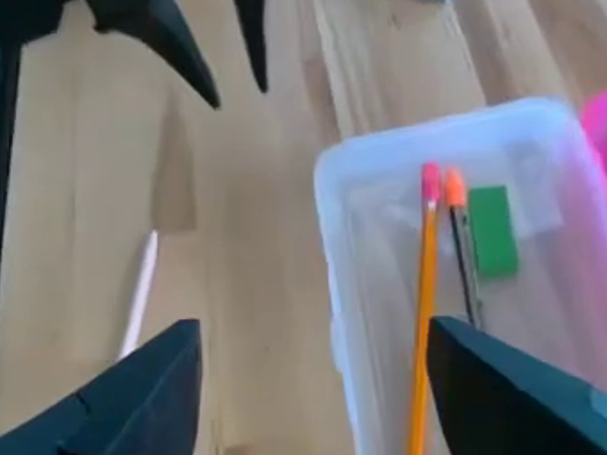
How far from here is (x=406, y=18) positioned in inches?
15.30

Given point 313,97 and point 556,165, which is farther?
point 313,97

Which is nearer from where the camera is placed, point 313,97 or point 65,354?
point 65,354

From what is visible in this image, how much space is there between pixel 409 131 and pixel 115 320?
0.195m

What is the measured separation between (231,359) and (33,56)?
29.6 cm

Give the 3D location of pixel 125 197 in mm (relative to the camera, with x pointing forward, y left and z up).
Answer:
(365, 114, 19)

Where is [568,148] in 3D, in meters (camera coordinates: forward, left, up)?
(0.298, -0.131, 0.039)

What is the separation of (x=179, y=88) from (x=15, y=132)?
12.6 cm

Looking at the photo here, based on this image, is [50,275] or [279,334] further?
[50,275]

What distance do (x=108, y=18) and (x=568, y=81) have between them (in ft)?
0.850

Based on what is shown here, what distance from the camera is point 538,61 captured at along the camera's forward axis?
0.358 m

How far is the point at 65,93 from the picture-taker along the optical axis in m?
0.414

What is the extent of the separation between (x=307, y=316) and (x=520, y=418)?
239 mm

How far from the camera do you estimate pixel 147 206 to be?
35.9 centimetres

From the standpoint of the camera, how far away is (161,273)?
33.7cm

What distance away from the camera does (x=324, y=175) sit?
310 mm

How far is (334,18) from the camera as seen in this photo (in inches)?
15.75

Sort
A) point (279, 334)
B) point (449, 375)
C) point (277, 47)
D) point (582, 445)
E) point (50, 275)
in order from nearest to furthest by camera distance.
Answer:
1. point (582, 445)
2. point (449, 375)
3. point (279, 334)
4. point (50, 275)
5. point (277, 47)

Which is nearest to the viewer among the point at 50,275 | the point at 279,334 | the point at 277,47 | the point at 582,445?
the point at 582,445

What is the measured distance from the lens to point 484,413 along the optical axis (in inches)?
3.34

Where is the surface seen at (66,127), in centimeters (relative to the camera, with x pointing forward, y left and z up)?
(39.9, 16.7, 7.0)

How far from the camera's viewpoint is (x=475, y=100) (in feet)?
1.159

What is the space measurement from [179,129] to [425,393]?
225 mm
